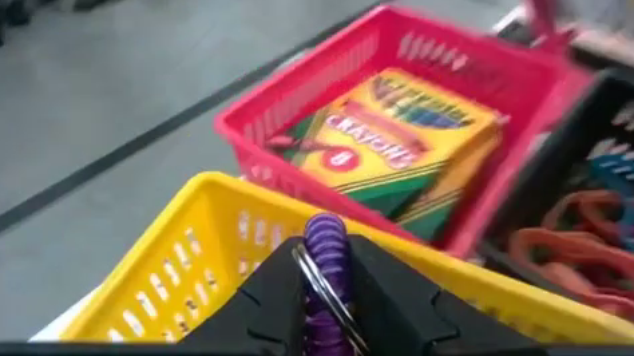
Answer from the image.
| the point at (x=345, y=284) camera distance (centimeters) | 10 |
| the point at (x=36, y=8) depth estimate (centimeters) | 241 |
| camera-to-point at (x=479, y=295) distance (centimeters) | 14 |
| dist the point at (x=198, y=98) to the point at (x=479, y=295) (centimeters) | 188 |
| extra camera distance the point at (x=244, y=46) compared to the point at (x=198, y=98) (centimeters) | 32 |
| greater camera distance (the point at (x=586, y=315), the point at (x=39, y=230)) | point at (x=39, y=230) |
